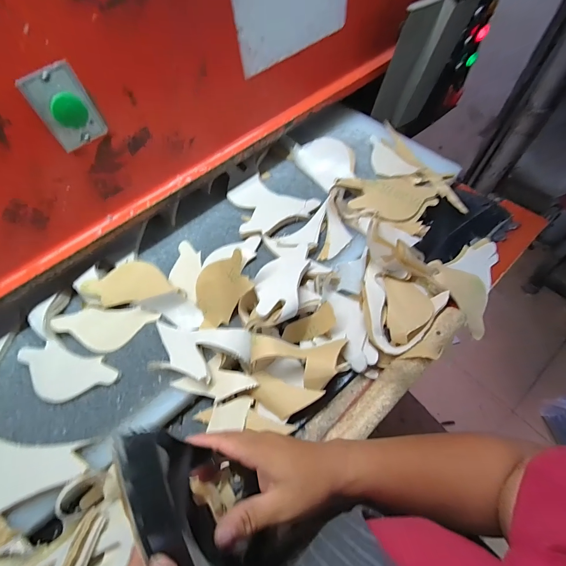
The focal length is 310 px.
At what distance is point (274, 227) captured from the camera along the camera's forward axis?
0.59 metres

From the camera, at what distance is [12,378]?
489 mm

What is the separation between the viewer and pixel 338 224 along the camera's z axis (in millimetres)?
587

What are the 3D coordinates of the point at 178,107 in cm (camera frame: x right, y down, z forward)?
(-16.2, -27.3, 48.3)

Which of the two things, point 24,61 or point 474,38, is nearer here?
point 24,61

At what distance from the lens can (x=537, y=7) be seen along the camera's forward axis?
3.658ft

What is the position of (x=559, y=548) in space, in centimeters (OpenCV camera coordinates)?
(14.9, 14.4, 16.8)

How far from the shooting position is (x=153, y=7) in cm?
38.5

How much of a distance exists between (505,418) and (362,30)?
1581 mm

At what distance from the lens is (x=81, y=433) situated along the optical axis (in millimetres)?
452

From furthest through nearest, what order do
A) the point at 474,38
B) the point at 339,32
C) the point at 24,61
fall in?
1. the point at 474,38
2. the point at 339,32
3. the point at 24,61

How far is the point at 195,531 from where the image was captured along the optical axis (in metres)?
0.26

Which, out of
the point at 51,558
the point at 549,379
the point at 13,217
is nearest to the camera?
the point at 51,558

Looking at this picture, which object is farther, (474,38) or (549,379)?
(549,379)

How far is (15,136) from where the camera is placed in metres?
0.37

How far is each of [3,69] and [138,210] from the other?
23.1cm

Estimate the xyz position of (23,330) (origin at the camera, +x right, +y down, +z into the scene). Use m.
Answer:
(-0.447, 0.081, 0.534)

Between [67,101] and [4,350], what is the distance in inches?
16.14

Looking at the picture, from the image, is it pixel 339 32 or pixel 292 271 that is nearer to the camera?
pixel 292 271

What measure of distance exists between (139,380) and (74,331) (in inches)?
5.66

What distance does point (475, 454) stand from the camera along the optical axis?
301 mm

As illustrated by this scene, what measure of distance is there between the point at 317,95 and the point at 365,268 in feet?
1.28

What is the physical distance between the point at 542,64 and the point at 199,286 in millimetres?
1722
